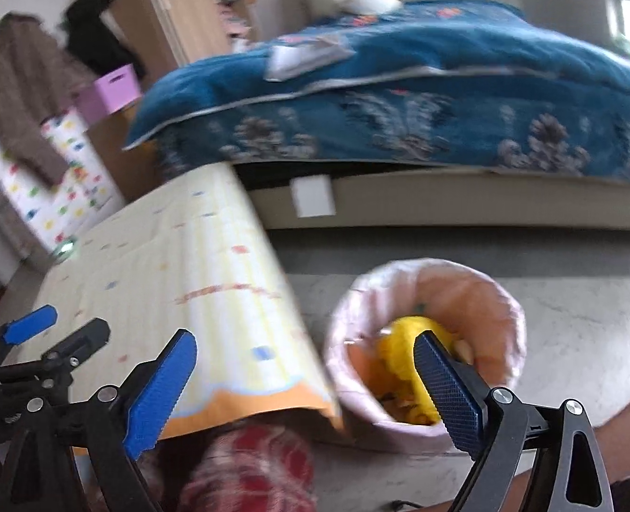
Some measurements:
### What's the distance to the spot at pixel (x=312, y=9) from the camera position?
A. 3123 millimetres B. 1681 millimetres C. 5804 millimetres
B. 1681 millimetres

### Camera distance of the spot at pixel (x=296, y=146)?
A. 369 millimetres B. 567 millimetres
B. 567 millimetres

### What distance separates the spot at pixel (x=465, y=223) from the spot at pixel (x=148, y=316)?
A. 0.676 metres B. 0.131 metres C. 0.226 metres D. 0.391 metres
A. 0.676 metres

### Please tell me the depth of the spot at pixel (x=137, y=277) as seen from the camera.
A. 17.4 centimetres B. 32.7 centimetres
B. 32.7 centimetres

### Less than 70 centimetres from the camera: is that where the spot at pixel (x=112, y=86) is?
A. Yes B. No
B. No

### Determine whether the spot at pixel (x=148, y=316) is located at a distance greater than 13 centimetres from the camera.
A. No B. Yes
B. Yes

